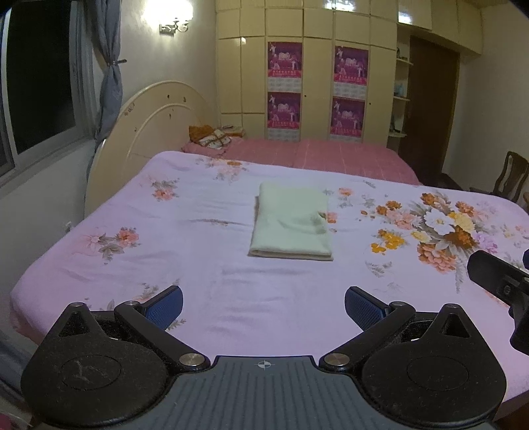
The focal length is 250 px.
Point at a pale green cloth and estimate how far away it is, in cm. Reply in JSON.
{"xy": [290, 224], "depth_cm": 61.6}
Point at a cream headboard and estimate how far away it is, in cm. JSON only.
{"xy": [152, 132], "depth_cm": 151.6}
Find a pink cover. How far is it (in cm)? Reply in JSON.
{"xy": [317, 155], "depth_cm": 190.4}
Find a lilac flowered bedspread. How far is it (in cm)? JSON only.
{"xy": [185, 258], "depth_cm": 52.9}
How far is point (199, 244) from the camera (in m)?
0.571
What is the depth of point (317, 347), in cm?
35.9
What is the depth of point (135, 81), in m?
1.267
